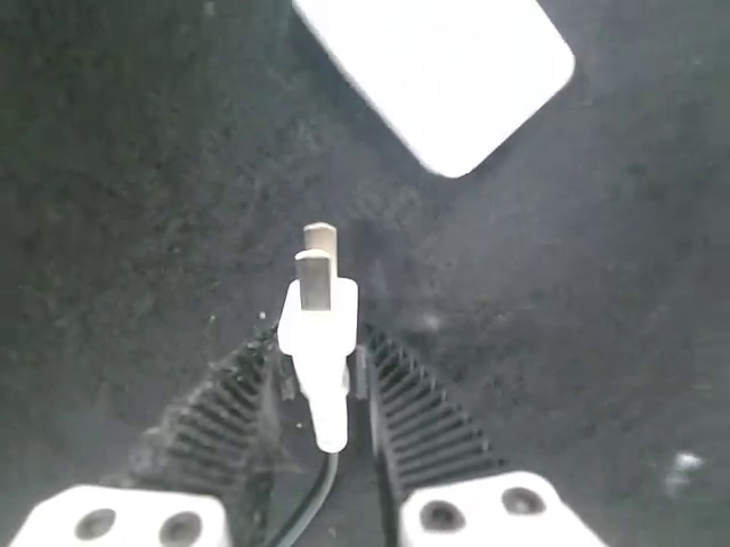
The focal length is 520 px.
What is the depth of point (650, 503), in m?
0.15
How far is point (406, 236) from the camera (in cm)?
12.5
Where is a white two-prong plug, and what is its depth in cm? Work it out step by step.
Pixel: (319, 325)
Opposite edges: (277, 336), (355, 339)
Span in the image = sqrt((355 - 277)^2 + (339 - 336)^2) = 78 px
True span: about 1.7 cm
Distance from the camera = focal length * true span / span in the image = 520 * 1.7 / 78 = 11.3 cm
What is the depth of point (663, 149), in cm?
12.3
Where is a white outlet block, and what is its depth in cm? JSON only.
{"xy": [439, 67], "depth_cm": 9.5}
